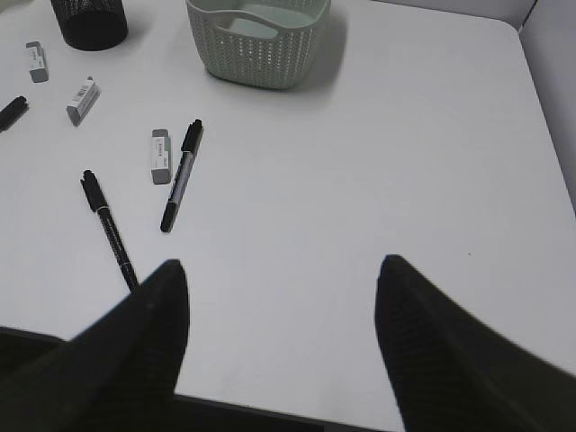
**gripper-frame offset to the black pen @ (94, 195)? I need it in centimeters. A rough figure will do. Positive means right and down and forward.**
-16, 9, 27

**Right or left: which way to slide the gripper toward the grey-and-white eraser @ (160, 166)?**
left

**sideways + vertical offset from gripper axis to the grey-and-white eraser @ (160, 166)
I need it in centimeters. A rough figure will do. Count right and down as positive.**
-11, 7

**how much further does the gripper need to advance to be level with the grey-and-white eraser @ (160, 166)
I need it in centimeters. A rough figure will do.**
30

